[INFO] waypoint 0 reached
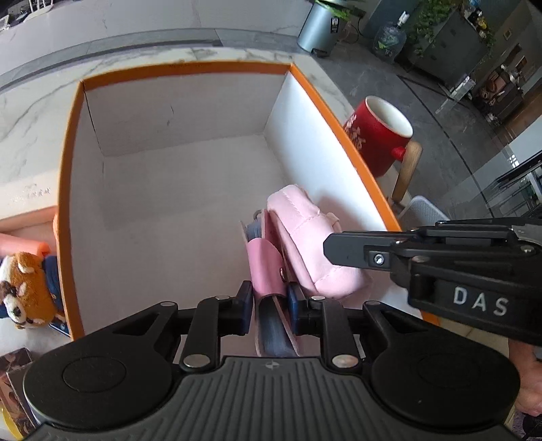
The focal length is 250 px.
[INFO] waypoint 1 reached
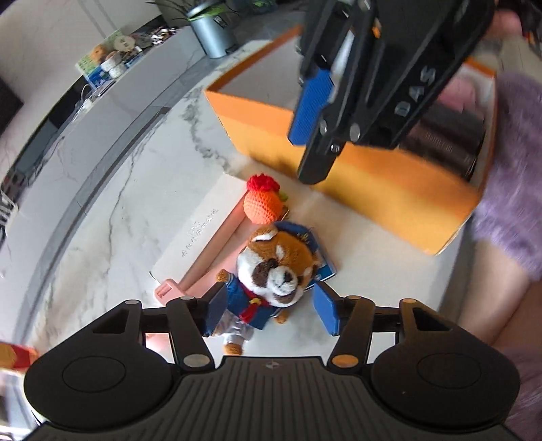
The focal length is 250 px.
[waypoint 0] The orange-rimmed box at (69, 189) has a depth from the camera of 12.6 centimetres.
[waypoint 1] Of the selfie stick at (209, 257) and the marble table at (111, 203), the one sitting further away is the marble table.
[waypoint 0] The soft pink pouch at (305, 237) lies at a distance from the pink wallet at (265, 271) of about 4.0 centimetres.
